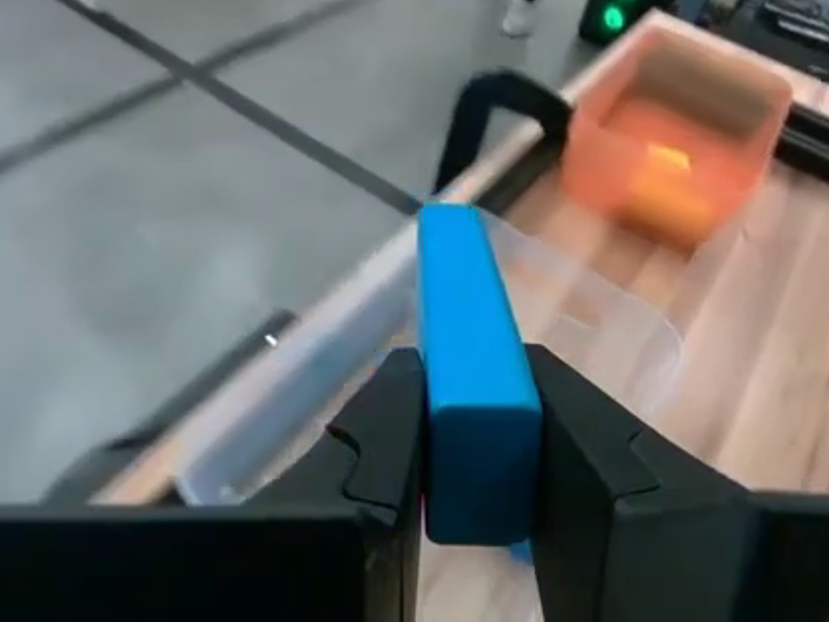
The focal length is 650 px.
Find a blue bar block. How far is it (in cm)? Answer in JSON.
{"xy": [466, 336], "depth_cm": 9.8}
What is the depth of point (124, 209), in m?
1.605
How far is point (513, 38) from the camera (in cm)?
249.7
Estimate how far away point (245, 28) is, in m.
2.257
